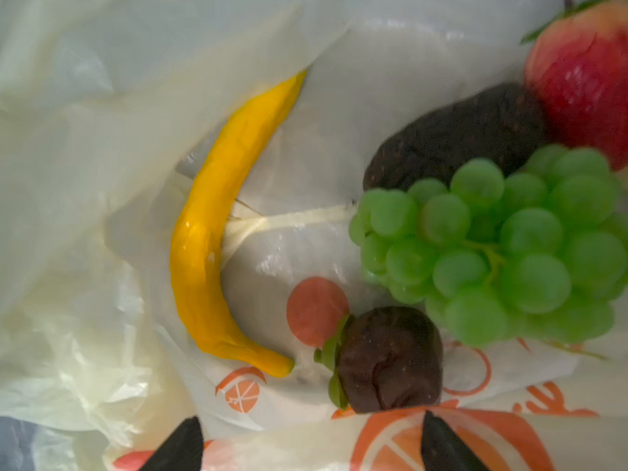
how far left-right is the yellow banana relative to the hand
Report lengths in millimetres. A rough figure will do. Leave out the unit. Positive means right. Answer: -69
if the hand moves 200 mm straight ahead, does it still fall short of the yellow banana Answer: no
